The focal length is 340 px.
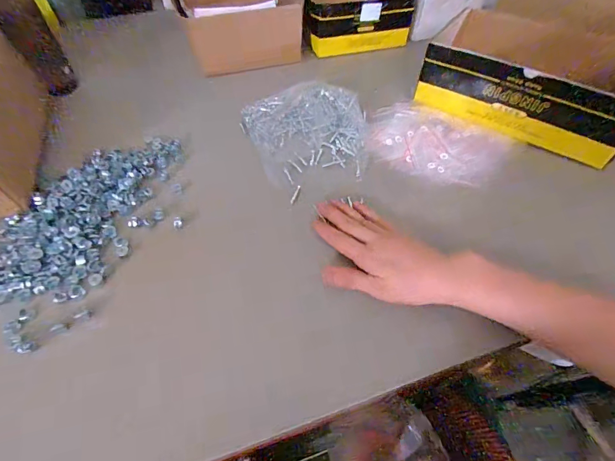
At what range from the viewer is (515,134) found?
524 millimetres

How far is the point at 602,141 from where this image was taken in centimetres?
46.2

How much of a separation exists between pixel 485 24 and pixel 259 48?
1.712ft

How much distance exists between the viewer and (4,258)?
15.54 inches

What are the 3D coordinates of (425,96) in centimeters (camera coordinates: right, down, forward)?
(19.5, -22.2, 56.0)

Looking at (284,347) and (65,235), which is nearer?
(65,235)

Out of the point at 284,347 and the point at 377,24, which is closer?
the point at 284,347

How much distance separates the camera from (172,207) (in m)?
0.460

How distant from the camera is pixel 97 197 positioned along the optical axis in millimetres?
445

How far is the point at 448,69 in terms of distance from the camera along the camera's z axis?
0.525 meters

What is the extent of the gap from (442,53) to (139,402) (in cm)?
63.1

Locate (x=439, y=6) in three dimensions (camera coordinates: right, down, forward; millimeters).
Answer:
(305, -519, 782)

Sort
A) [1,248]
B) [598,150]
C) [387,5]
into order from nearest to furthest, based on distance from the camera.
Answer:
[1,248]
[598,150]
[387,5]

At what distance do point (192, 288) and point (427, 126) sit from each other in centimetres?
42.1

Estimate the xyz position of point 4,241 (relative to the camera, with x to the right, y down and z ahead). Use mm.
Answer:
(-365, 14, 407)

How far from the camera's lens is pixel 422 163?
48.7 cm

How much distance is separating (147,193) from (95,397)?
0.828ft

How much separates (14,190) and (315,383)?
47.6 cm

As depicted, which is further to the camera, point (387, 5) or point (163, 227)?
point (387, 5)

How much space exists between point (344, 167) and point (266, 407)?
1.169 ft

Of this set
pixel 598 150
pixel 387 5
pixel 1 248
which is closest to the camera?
pixel 1 248

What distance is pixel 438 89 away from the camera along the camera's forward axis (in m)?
0.545

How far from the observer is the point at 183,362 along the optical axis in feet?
1.423
